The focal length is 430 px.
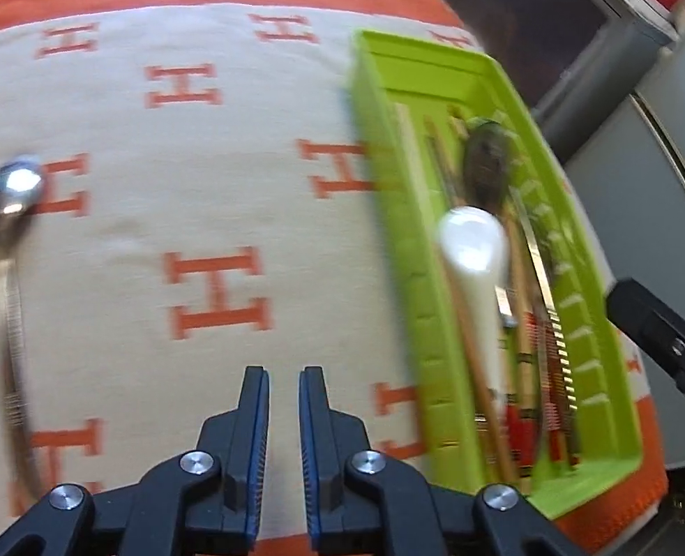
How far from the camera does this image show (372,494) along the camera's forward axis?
0.073 m

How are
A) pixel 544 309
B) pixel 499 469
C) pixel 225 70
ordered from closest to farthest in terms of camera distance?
pixel 499 469
pixel 544 309
pixel 225 70

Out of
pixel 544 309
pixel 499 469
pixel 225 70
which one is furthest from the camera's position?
pixel 225 70

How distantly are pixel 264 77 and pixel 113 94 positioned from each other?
10.3 centimetres

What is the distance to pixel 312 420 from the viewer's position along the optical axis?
0.093 meters

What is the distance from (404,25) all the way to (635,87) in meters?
0.509

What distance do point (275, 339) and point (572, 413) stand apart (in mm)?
175

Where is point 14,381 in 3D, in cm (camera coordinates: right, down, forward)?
(-14.7, 5.0, 14.9)

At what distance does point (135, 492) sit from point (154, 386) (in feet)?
0.383

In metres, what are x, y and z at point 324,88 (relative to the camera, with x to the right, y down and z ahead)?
(-0.010, -0.131, 0.278)

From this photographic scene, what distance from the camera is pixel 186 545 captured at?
0.199 feet

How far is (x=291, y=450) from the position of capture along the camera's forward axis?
0.179m

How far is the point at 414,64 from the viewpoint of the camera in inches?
10.96

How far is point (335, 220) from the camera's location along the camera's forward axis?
23.5 centimetres

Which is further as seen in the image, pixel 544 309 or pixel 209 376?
pixel 544 309

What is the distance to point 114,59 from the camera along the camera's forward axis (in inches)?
9.50

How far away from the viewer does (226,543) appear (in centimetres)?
6.5

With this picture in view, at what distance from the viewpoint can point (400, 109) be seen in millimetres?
283

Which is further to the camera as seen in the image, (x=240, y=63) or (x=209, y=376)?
(x=240, y=63)

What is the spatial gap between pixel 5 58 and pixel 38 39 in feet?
0.103

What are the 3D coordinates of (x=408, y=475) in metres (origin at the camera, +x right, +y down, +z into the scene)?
(0.014, 0.038, 0.076)

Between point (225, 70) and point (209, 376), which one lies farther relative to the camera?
point (225, 70)

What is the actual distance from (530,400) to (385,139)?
0.162 m
